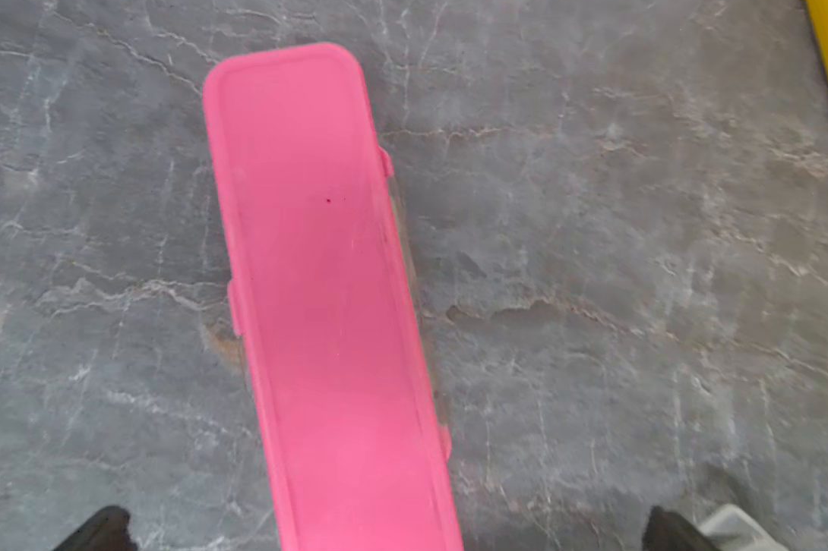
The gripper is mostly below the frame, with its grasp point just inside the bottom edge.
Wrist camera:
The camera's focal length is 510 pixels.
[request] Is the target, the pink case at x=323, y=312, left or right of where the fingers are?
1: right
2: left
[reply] 2
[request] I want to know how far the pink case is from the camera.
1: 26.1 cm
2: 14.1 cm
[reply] 2
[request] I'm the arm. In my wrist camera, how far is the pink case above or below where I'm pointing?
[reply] up 0.9 cm
